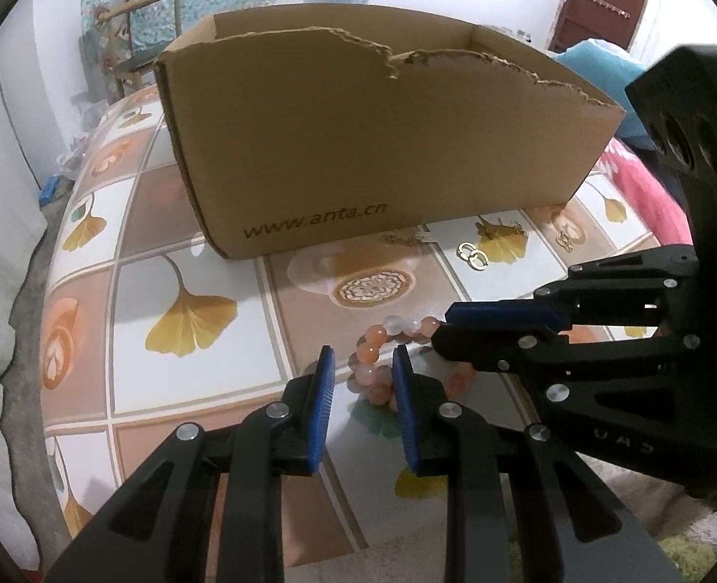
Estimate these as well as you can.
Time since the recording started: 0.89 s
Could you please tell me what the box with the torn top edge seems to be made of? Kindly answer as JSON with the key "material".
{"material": "cardboard"}
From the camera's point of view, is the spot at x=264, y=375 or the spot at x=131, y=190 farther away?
The farther one is the spot at x=131, y=190.
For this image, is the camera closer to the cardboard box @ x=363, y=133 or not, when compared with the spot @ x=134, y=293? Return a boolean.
True
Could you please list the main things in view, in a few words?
Box, beaded bracelet, small gold-coloured items, patterned tablecloth, black grippers.
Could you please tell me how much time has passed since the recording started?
0.89 s
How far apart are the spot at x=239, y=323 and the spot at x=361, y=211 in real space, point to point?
Approximately 0.078 metres.
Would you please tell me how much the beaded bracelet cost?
Can't tell from the photo.
